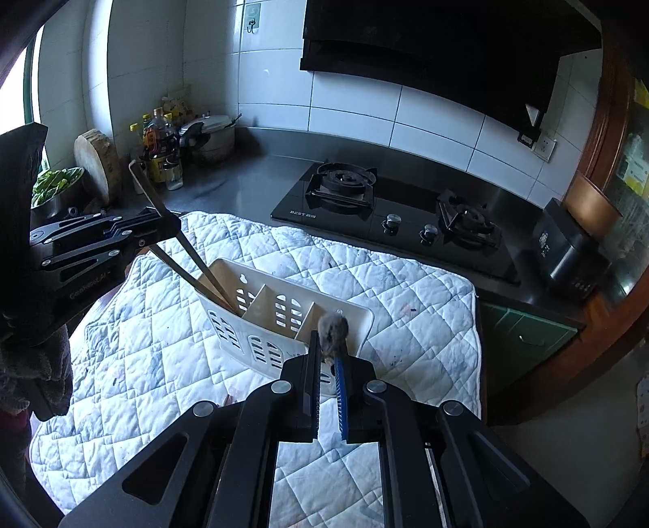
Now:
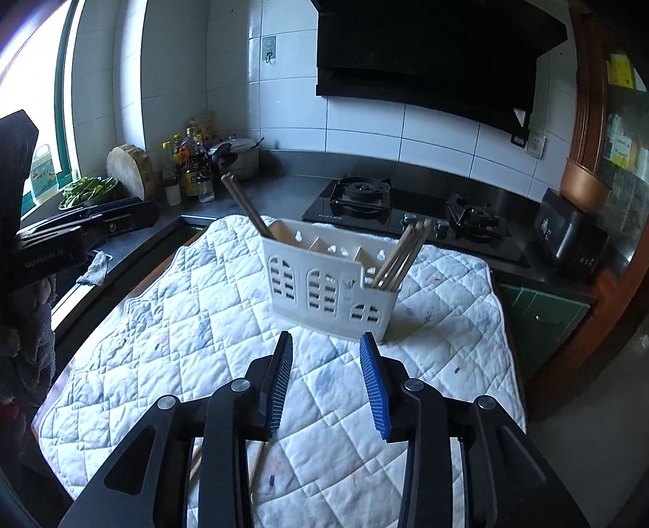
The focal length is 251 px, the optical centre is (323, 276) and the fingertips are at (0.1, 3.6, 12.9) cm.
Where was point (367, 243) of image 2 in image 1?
[322, 299]
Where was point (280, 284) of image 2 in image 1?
[224, 333]
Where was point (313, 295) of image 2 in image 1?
[258, 353]
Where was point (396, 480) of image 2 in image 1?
out of view
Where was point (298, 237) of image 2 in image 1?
[243, 279]
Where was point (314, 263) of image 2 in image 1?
[253, 332]
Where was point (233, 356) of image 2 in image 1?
[183, 400]
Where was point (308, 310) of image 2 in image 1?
[255, 361]
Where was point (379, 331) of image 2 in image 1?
[333, 389]
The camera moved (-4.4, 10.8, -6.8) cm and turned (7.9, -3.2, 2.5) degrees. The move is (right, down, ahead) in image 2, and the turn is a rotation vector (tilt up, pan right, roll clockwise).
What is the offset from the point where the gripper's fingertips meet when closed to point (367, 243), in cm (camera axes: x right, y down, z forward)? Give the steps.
In image 1: (322, 299)
Lens distortion: small
Without the rotation = (322, 299) rotated by (-7.9, 3.2, -2.5) degrees = (338, 334)
Disparity in y = 334 − 243 = 91 px
Pixels from centre = 334 − 276 = 58 px
Depth = (focal length × move down − pixels from centre × move ahead) ÷ disparity = (251 × 10.8 − 58 × (-6.8)) ÷ 91 = (2710.8 − (-394.4)) ÷ 91 = 3105.2 ÷ 91 = 34.1 cm
Right of the camera ≈ 6.1 cm
Down from the camera ≈ -4.6 cm
From the fingertips = (right, down, depth) − fingertips = (6.1, -4.6, 34.1) − (0.1, 3.6, 12.9) = (6.0, -8.2, 21.2) cm
Between the fingers? no
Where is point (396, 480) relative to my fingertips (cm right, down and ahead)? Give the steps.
In image 1: out of view, so can't triangulate
Depth ≈ 20.6 cm
Right of the camera ≈ 8.3 cm
Down from the camera ≈ 23.2 cm
From the fingertips = (right, down, depth) − fingertips = (8.3, 23.2, 20.6) − (0.1, 3.6, 12.9) = (8.2, 19.6, 7.7) cm
Between the fingers? no
